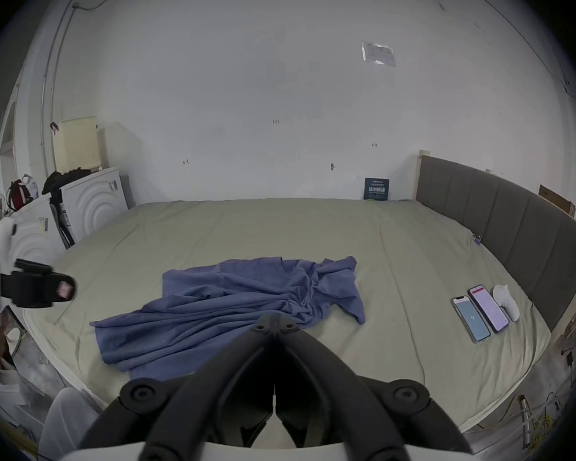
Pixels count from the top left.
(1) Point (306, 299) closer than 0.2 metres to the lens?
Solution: no
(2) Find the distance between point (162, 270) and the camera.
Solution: 0.496 metres
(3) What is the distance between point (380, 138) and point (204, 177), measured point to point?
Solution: 1.190 metres
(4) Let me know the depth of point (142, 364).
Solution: 0.217 metres
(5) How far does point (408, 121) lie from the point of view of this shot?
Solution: 0.967 metres
